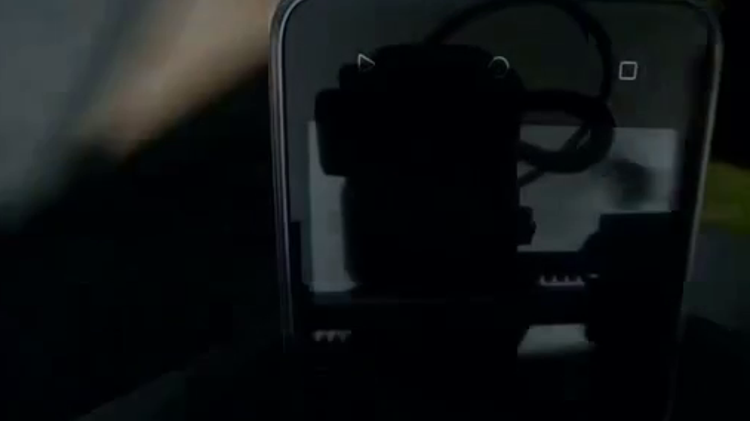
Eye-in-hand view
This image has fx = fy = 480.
Operator: How far left or right, up or down, and forward or back must the fingertips move to reach the phone @ x=497, y=270? Reply in plain English.
Robot: The three-part move needed to put the fingertips on the phone @ x=497, y=270 is 0.1 inches to the right, 0.8 inches up and 0.7 inches back.
